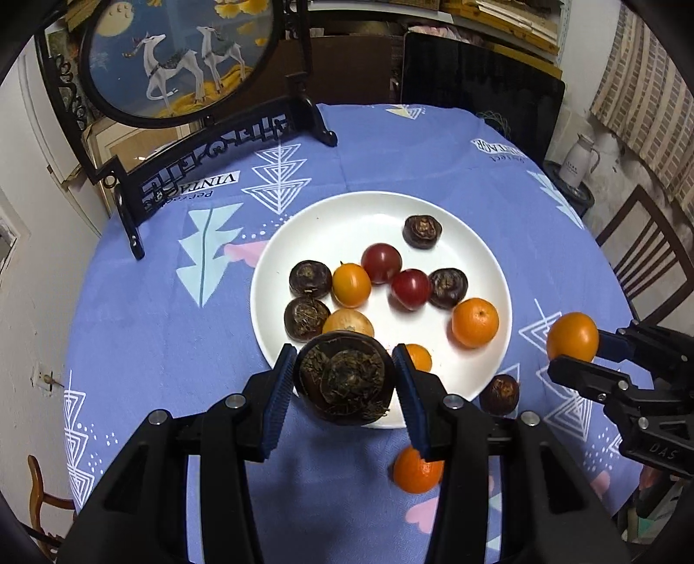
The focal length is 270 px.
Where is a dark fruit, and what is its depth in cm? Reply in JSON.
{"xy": [304, 314], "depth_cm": 22.5}
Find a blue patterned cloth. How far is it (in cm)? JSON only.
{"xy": [162, 333], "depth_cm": 24.6}
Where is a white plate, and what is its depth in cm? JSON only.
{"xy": [333, 230], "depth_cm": 30.2}
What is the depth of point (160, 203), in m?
0.348
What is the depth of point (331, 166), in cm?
39.6
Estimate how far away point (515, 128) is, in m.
1.091
